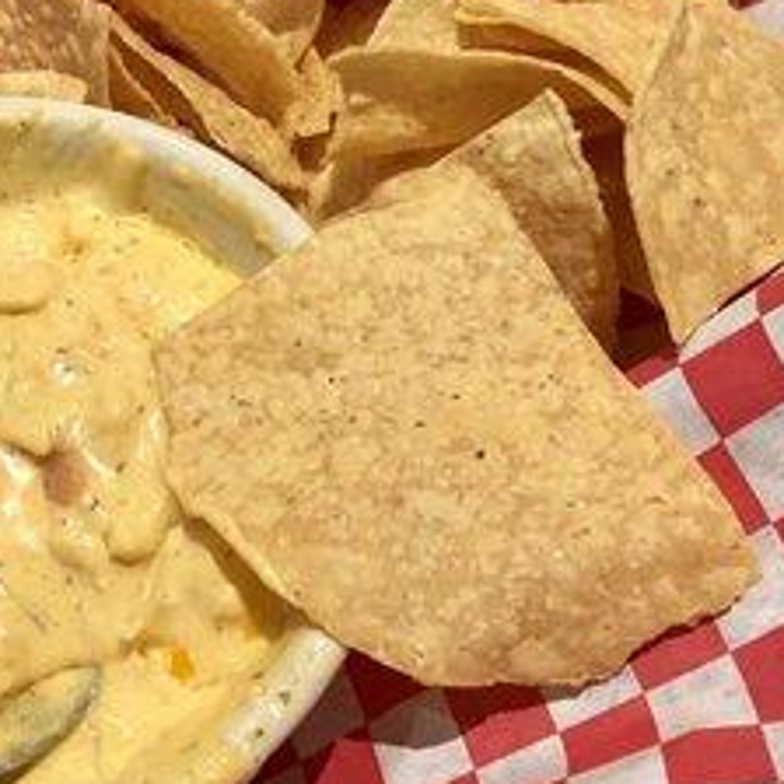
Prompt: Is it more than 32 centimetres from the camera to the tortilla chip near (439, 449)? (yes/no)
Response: Yes

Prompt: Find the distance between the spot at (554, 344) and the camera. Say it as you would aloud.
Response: Forty-one centimetres

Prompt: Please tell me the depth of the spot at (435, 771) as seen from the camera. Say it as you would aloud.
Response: Forty-two centimetres

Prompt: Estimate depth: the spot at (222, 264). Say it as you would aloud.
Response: Forty-five centimetres

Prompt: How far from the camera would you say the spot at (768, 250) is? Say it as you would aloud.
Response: Forty-three centimetres

